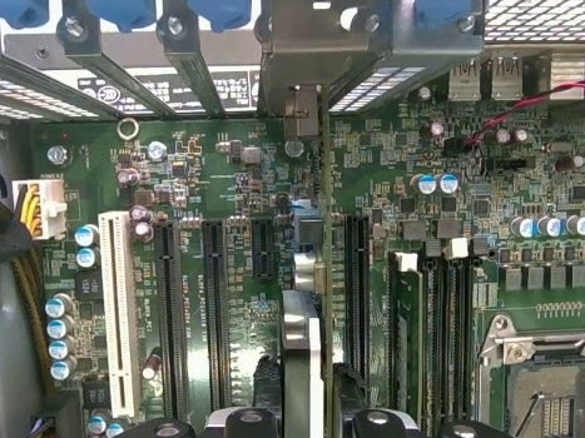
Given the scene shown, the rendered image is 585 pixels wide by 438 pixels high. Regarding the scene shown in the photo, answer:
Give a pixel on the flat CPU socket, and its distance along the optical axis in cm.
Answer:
(558,397), 23.1 cm

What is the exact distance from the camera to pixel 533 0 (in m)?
0.136

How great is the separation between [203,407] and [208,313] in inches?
1.70

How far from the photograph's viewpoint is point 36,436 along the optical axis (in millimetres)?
187

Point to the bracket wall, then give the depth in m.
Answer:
[307, 59], 0.110 m

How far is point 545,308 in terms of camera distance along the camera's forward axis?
0.228 metres

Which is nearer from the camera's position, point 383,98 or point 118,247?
point 383,98

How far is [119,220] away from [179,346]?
61 millimetres

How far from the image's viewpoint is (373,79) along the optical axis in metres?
0.134

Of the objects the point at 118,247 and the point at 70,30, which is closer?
the point at 70,30

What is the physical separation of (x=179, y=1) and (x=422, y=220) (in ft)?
0.496

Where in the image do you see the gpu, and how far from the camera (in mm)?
[305, 372], 135 mm

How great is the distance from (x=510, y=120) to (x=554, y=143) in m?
0.025

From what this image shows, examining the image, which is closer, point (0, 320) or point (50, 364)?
point (0, 320)

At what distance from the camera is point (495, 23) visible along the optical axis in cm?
15.5

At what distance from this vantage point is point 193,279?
0.215 meters

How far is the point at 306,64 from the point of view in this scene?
0.115 metres

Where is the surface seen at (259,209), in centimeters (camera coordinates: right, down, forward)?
(-1.4, -0.4, 21.5)

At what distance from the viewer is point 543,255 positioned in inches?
8.88

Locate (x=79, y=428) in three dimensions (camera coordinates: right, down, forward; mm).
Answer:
(-91, 90, 207)
